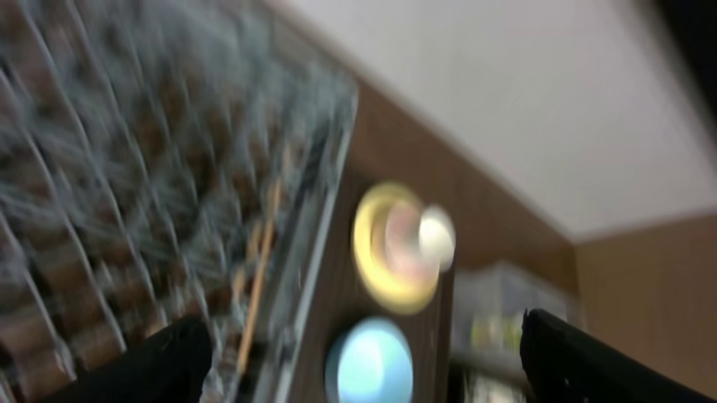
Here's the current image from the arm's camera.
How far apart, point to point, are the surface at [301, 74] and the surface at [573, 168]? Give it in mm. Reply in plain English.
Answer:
Close to 641 mm.
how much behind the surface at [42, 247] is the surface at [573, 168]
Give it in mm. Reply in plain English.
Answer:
About 497 mm further away.
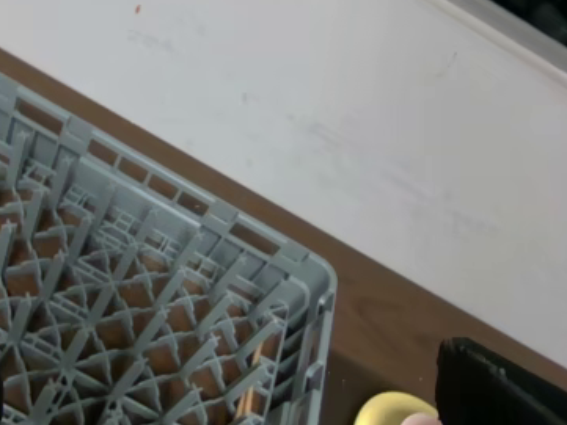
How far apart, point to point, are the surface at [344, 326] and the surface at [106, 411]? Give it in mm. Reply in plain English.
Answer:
Close to 341 mm.
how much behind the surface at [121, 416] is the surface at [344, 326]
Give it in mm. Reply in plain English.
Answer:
About 243 mm further away.
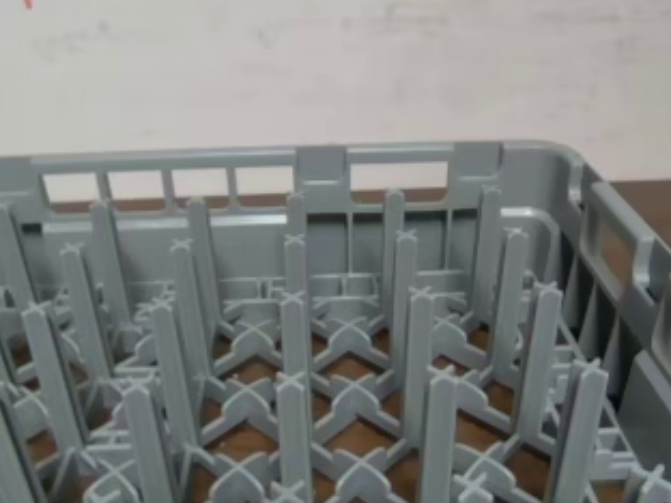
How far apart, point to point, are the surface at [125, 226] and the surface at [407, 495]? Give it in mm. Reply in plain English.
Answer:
Close to 251 mm.
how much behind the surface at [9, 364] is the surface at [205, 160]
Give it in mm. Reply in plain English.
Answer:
About 67 mm further away.
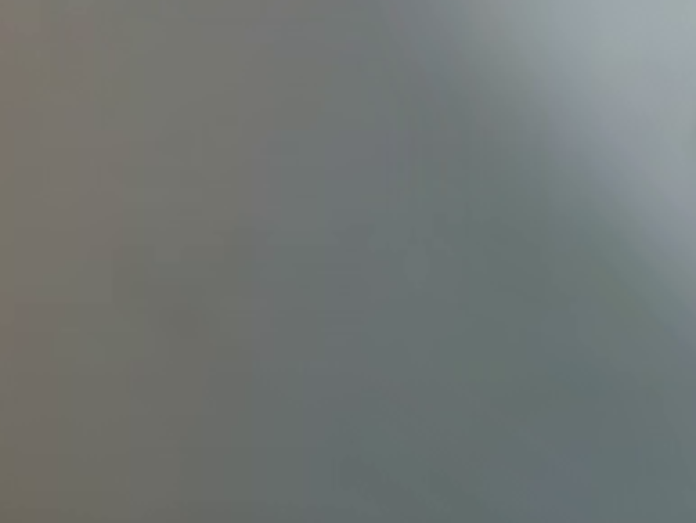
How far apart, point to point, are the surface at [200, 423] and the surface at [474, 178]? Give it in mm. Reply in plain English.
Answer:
Close to 19 mm.
